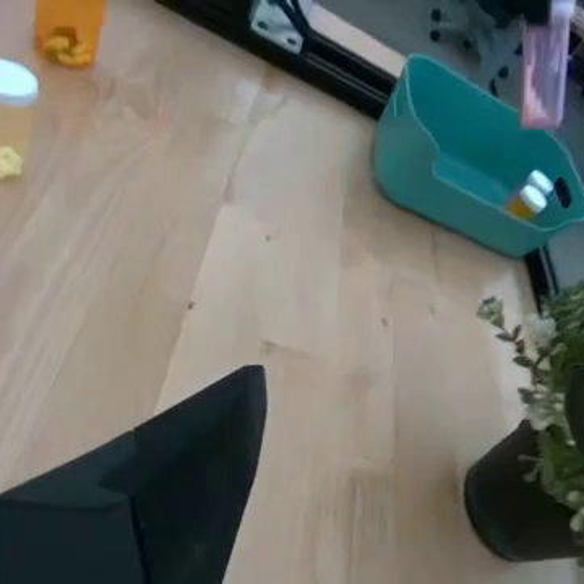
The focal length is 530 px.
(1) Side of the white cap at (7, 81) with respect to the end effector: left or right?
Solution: left
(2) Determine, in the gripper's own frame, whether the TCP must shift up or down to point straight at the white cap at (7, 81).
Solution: up
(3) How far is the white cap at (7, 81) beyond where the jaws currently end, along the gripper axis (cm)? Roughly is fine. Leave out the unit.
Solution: 17
